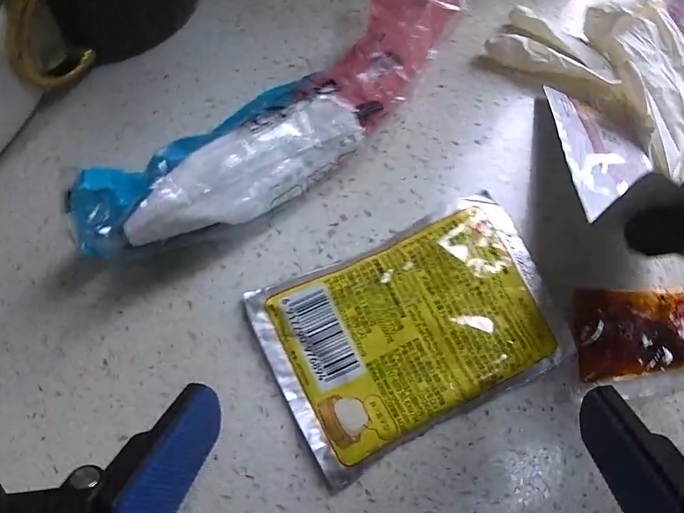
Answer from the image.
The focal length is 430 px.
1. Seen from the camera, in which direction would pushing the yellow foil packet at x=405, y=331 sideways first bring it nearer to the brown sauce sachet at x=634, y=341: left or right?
right
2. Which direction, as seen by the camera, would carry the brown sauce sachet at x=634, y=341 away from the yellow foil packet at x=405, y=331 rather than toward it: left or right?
right
